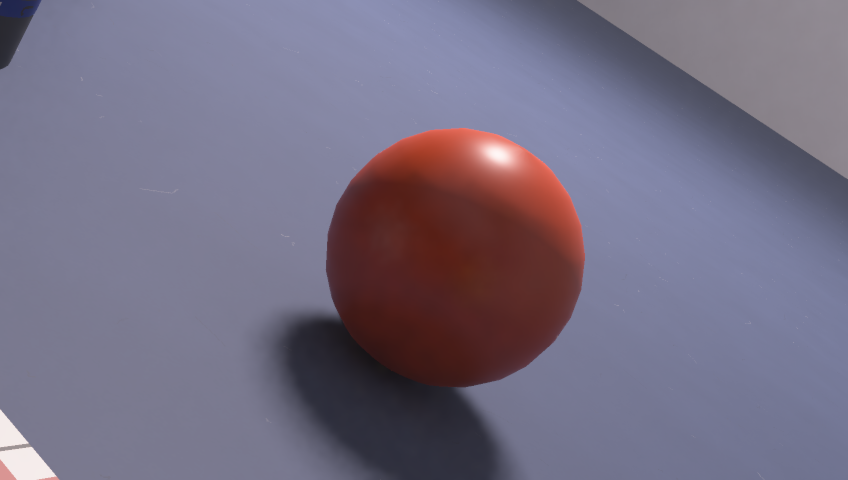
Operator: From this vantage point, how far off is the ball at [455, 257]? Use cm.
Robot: about 22.9 cm
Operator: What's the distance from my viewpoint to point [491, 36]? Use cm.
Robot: about 107.4 cm
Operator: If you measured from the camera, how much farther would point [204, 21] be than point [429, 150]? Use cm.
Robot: about 22.3 cm
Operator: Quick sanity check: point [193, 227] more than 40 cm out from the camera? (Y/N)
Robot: N
